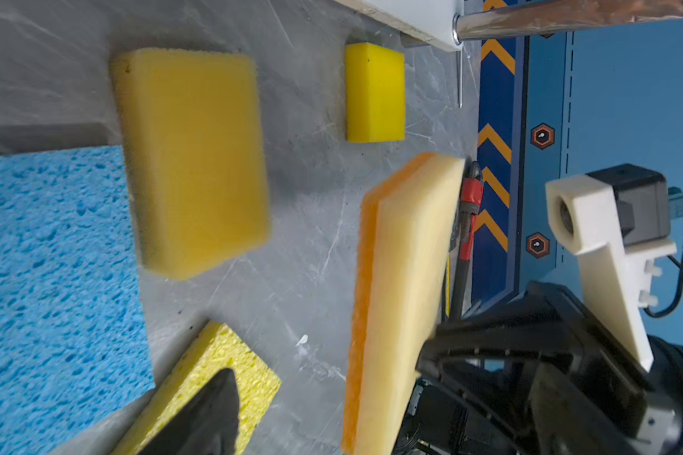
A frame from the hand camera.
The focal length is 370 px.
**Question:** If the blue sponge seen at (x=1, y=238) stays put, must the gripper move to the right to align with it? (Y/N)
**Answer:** N

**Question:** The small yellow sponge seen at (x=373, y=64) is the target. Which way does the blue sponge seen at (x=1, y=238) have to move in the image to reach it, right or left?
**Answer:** right

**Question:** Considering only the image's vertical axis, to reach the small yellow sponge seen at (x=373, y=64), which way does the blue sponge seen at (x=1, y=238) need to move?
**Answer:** up

